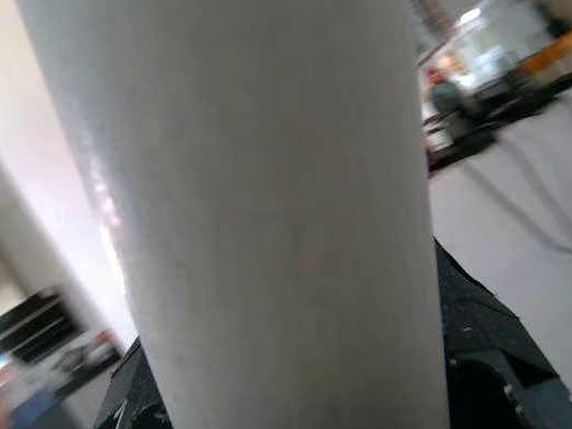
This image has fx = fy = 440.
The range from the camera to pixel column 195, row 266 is 54 millimetres.
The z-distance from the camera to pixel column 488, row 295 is 72 millimetres.
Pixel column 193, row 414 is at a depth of 57 millimetres.
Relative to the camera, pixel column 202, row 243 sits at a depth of 53 millimetres.
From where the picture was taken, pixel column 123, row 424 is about 60 millimetres away.
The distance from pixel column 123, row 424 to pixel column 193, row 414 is 11 millimetres.
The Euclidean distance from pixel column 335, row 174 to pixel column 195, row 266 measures 20 millimetres.
